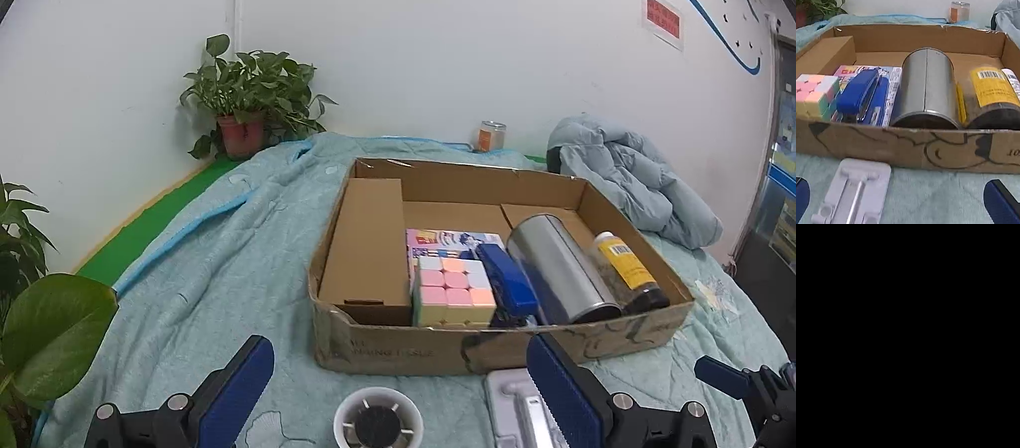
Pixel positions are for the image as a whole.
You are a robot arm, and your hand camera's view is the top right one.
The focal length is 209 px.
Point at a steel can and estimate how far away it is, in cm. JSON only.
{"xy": [928, 90], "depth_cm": 22.4}
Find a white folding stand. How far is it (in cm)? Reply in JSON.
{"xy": [852, 203], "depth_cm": 18.7}
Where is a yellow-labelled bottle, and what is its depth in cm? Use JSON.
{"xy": [993, 93], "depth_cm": 21.1}
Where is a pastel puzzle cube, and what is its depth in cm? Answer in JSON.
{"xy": [811, 95], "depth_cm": 21.6}
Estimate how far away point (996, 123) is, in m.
0.195
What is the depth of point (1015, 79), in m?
0.302
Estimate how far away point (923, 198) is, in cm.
20.8
